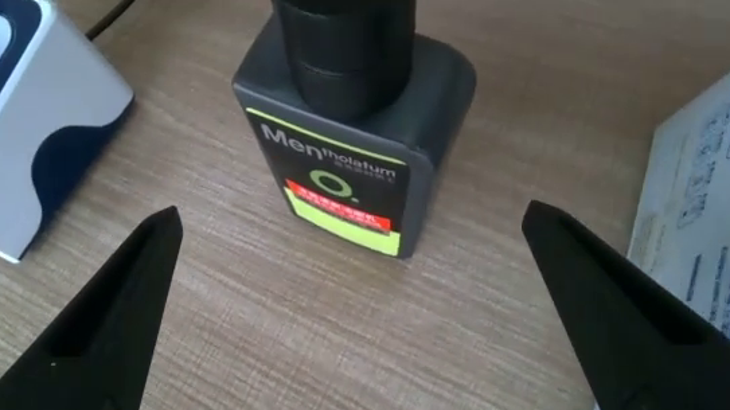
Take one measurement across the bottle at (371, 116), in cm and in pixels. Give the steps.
Actual span ≈ 6.0 cm
Opposite edges: (240, 66), (448, 146)
Apparent span = sqrt((448 - 240)^2 + (146 - 66)^2) = 223 px
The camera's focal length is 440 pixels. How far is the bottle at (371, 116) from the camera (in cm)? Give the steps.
Depth = focal length * actual span / apparent span = 440 * 6.0 / 223 = 11.8 cm
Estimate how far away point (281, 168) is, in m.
0.152
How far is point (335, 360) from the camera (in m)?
0.189
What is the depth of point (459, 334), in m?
0.187
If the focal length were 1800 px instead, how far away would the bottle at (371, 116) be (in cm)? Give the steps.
Depth = focal length * actual span / apparent span = 1800 * 6.0 / 223 = 48.4 cm
